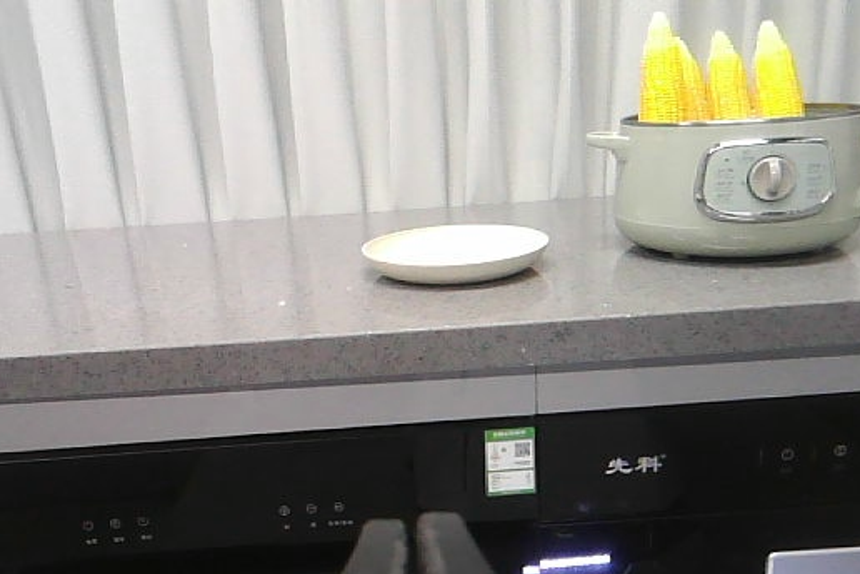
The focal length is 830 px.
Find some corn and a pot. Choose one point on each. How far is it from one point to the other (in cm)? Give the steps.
Corn: pixel (780, 99), depth ≈ 88.0 cm
Pot: pixel (720, 187), depth ≈ 76.7 cm
Offset in the image plane ≈ 15.8 cm
Depth offset = 88.0 - 76.7 = 11.3 cm
Total distance = sqrt(offset in the image plane^2 + depth offset^2) = sqrt(15.8^2 + 11.3^2) = 19.4 cm
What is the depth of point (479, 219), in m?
1.162
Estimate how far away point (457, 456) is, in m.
0.736
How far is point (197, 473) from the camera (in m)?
0.734
